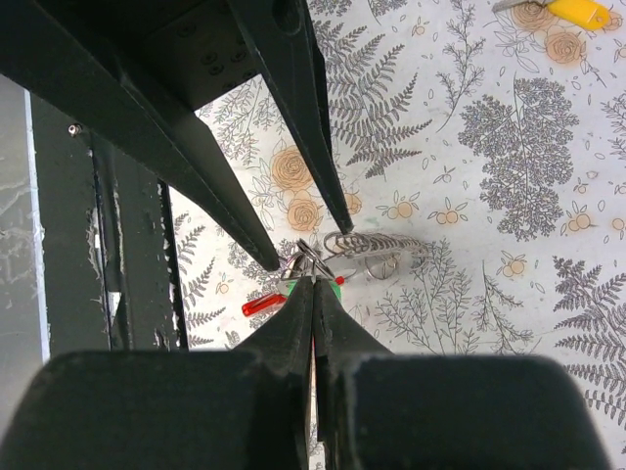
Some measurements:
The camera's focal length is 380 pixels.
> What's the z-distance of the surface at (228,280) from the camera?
The surface at (228,280) has a depth from the camera of 12.5 inches.
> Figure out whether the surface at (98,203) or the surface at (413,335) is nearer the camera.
Of the surface at (413,335) and the surface at (98,203), the lower depth value goes to the surface at (413,335).
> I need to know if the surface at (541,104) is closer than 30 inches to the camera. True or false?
True.
